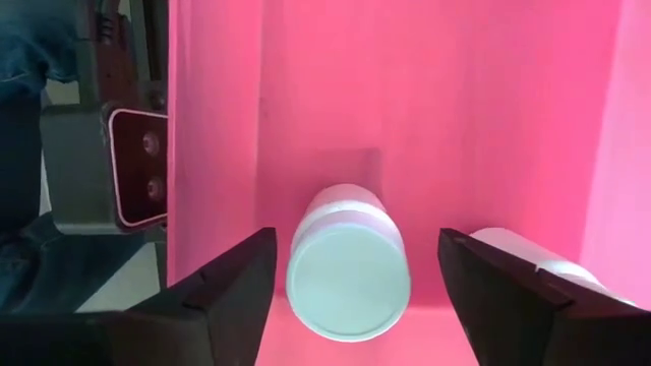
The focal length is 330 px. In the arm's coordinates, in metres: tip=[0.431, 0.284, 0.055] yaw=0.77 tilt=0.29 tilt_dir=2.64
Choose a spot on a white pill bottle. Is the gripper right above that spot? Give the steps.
White pill bottle: pixel (348, 266)
Spot straight below the gripper: (361, 240)
Error right in the picture: about -0.004 m
Error up in the picture: about -0.004 m
Picture right, in the arm's axes = (cos(yaw), sin(yaw)) = (cos(0.77), sin(0.77)) = (0.718, 0.696)
Picture up, in the arm's axes = (-sin(yaw), cos(yaw)) = (-0.696, 0.718)
Move = error right * picture right + error up * picture up = -0.004 * (0.718, 0.696) + (-0.004) * (-0.696, 0.718) = (0.000, -0.006) m
Target = tip + move = (0.431, 0.284) + (0.000, -0.006) = (0.431, 0.278) m
Length of the move = sqrt(0.000^2 + (-0.006)^2) = 0.006 m
Lined up (within 0.02 m)? 0.006 < 0.02, so yes
